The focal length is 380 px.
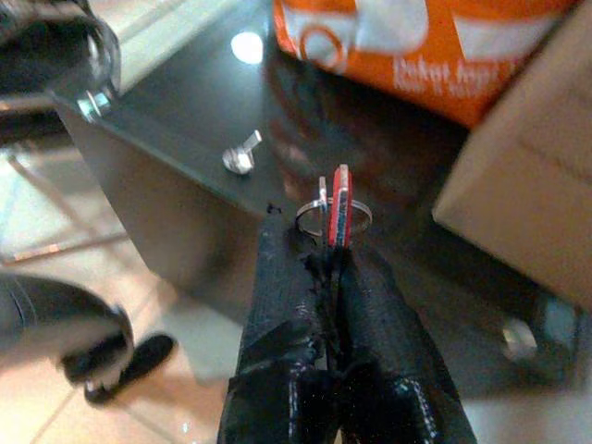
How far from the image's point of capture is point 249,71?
0.443 metres

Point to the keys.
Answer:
(335, 206)

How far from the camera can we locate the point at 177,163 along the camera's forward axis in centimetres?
36.3

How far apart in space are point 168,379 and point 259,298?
0.799 m

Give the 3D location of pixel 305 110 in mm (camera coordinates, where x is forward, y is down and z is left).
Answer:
(422, -123, -10)

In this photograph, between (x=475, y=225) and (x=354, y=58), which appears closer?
(x=475, y=225)

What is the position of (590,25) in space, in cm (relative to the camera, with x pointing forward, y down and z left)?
(24.0, -12.5, -19.0)

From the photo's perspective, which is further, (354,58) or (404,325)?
(354,58)

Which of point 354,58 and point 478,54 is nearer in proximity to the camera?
point 478,54

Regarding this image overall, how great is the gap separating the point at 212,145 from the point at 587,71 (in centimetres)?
30.5

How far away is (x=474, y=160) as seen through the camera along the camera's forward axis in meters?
0.336

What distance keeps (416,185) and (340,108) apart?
0.127 m

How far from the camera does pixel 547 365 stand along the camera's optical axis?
322mm

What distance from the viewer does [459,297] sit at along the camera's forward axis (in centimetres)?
33.8

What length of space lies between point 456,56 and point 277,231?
355 mm

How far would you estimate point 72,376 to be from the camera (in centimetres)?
46.6

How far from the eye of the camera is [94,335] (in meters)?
0.448

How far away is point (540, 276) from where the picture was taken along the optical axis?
0.345 metres
